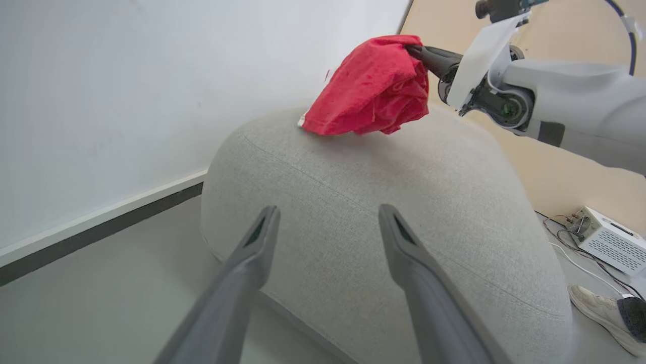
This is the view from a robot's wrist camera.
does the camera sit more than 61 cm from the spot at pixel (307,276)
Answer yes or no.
No.
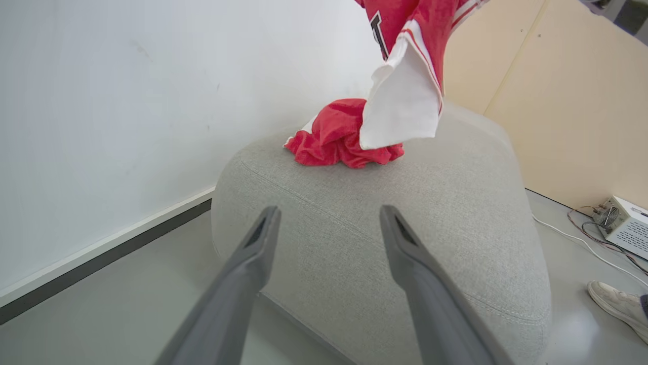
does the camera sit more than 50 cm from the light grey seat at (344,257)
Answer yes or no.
No.
